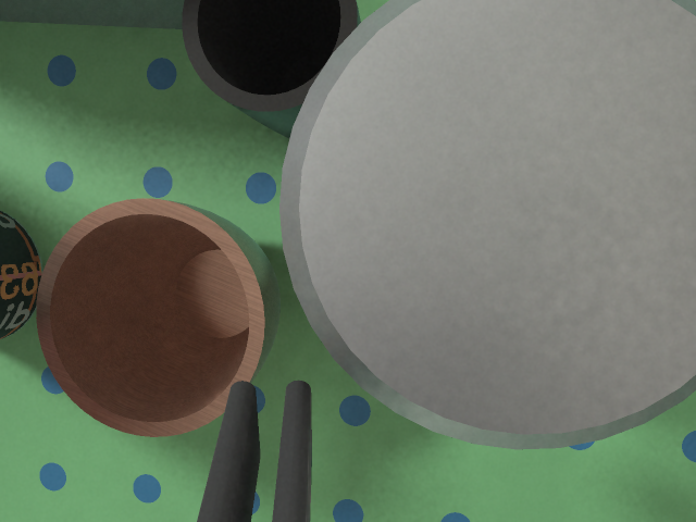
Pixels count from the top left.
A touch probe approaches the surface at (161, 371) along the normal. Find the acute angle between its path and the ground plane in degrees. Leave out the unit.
13
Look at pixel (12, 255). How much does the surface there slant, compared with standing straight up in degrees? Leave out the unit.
0
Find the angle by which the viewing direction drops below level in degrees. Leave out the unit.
82
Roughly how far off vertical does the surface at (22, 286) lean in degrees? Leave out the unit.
0
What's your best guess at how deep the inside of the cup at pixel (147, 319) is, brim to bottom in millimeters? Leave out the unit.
53
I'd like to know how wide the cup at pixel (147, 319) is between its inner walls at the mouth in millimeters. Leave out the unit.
57
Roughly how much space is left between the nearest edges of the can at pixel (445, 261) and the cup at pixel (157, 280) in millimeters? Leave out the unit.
21
